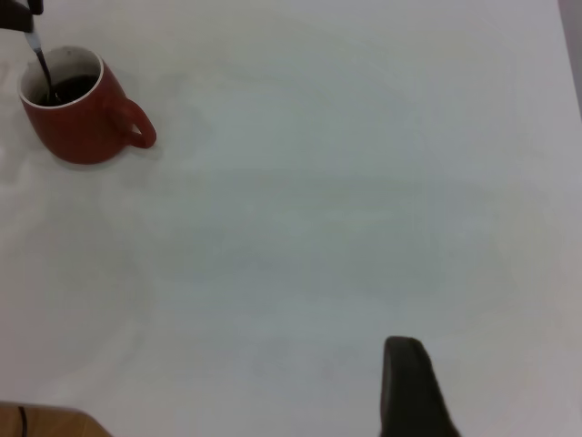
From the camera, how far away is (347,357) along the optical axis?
1.570ft

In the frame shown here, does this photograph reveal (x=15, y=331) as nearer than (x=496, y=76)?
Yes

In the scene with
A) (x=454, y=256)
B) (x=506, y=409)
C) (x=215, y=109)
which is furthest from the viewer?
(x=215, y=109)

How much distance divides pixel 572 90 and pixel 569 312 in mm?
262

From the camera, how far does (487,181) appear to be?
0.56 meters

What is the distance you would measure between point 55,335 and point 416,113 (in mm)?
421

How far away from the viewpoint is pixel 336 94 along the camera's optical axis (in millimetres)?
616

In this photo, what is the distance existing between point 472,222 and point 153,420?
341 mm

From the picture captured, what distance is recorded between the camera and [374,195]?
554 mm

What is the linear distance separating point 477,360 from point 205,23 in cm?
48.5

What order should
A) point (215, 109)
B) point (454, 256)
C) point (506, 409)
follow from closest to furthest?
point (506, 409) < point (454, 256) < point (215, 109)

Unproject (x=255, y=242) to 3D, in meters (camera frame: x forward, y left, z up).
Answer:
(0.533, 0.029, -0.019)

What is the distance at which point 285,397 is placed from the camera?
18.26 inches

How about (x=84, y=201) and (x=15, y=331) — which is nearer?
(x=15, y=331)

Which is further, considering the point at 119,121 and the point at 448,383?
the point at 119,121

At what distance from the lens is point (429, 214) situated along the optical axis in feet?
1.78

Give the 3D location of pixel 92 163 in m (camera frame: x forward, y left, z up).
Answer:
(0.577, 0.201, 0.062)

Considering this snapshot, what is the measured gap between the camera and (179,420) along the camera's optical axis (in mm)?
457

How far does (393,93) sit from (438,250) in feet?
0.64

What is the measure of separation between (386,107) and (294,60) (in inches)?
4.86

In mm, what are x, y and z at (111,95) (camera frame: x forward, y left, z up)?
(522, 164, 120)

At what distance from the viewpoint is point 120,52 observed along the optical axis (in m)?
0.65

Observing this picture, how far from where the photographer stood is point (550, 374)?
0.47 meters
